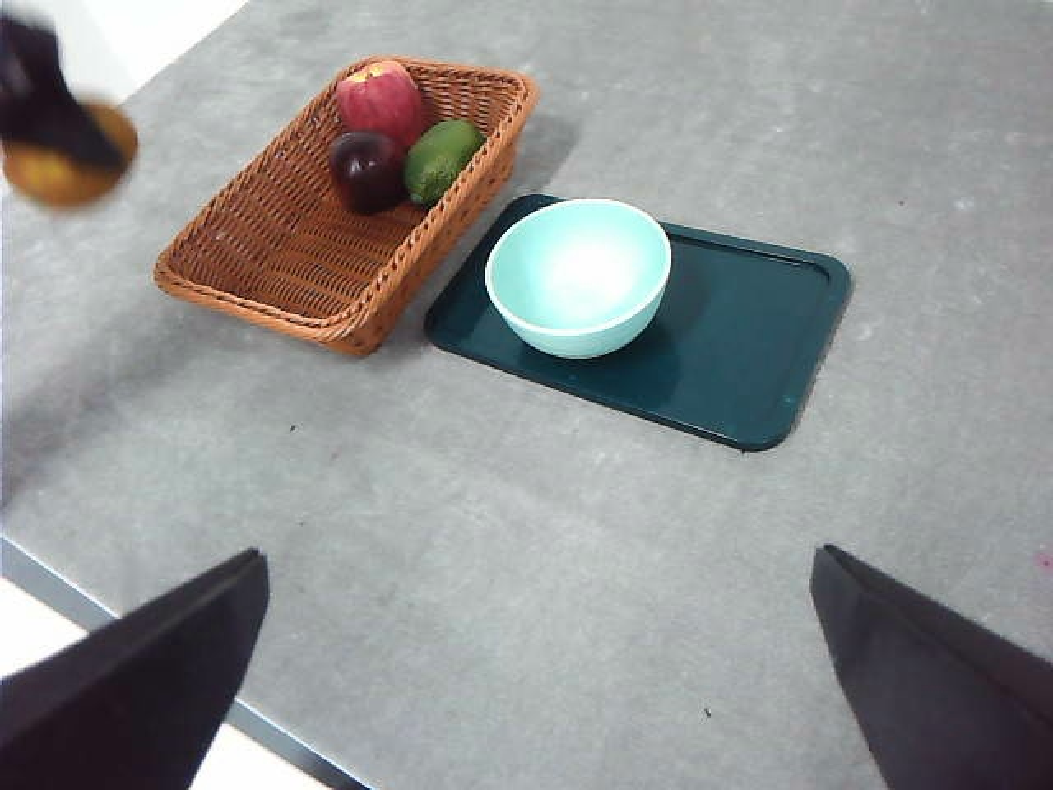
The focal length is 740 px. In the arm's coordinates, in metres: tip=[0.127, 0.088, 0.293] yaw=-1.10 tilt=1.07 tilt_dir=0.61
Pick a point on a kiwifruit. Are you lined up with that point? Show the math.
Kiwifruit: pixel (63, 157)
Where the gripper would land if it went straight down: below the picture
Gap right in the picture ~ -0.270 m
Gap up in the picture ~ 0.283 m
Picture right, in the arm's axes = (cos(yaw), sin(yaw)) = (cos(-1.10), sin(-1.10)) = (0.454, -0.891)
Picture up, in the arm's axes = (-sin(yaw), cos(yaw)) = (0.891, 0.454)
Move = gap right * picture right + gap up * picture up = -0.270 * (0.454, -0.891) + 0.283 * (0.891, 0.454) = (0.130, 0.369) m
Goal = tip + move = (0.127, 0.088) + (0.130, 0.369) = (0.257, 0.457) m
Length of the move = sqrt(0.130**2 + 0.369**2) = 0.391 m
Lined up (within 0.02 m)? 0.391 >= 0.02, so no
